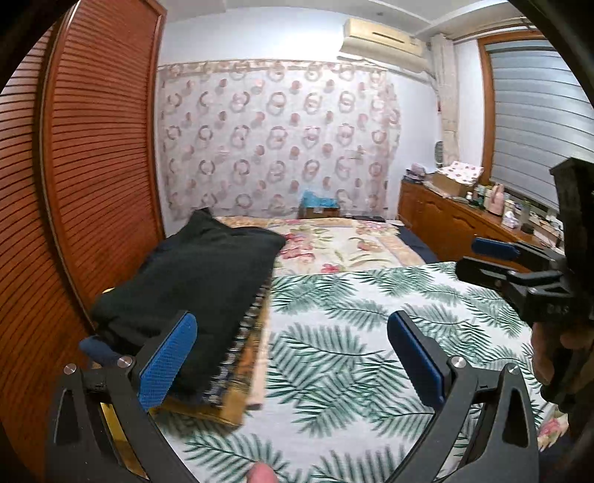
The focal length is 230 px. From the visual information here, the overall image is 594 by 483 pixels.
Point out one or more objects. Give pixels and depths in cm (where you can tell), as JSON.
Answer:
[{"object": "patterned curtain", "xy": [278, 141], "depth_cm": 179.9}, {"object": "floral blanket", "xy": [334, 242], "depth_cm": 118.3}, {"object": "black garment", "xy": [193, 279]}, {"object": "palm-leaf cloth", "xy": [356, 334], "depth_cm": 30.0}, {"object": "wooden dresser", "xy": [464, 219], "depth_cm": 126.2}, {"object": "louvred wooden wardrobe", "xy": [93, 167]}]

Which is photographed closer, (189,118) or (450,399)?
(450,399)

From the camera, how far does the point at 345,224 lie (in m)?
1.409

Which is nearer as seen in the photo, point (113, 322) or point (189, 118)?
point (113, 322)

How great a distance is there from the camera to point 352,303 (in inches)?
14.13

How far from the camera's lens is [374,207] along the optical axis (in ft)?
6.852

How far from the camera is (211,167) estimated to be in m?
1.824

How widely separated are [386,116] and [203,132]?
1637 millimetres

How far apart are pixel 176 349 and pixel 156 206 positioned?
1215mm

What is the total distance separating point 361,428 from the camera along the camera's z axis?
0.178 m

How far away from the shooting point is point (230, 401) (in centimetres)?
18.2

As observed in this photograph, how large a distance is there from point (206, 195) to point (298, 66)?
4.619ft

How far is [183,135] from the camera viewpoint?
165.2cm

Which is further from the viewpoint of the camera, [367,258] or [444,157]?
[444,157]

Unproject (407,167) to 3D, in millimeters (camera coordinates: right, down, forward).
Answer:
(1141, -823, 1958)

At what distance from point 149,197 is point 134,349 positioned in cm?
107.0

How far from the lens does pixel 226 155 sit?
1.795m

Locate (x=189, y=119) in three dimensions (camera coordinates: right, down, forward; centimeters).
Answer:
(-87.1, -112.8, 159.8)
